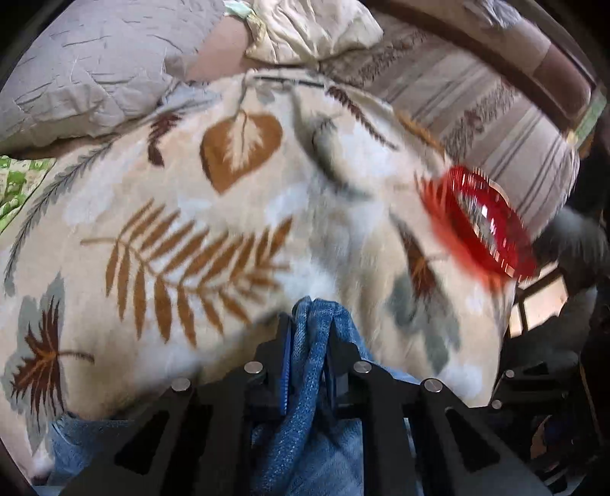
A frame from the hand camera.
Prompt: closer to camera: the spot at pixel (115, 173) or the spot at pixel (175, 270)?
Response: spot at pixel (175, 270)

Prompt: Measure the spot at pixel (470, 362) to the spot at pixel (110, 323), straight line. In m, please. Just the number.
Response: 0.309

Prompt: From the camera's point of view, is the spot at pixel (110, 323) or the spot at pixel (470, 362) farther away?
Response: spot at pixel (470, 362)

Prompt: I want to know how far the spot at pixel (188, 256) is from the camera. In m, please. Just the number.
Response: 0.166

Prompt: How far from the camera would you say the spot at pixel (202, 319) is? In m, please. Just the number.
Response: 0.145

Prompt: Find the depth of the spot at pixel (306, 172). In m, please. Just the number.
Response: 0.238

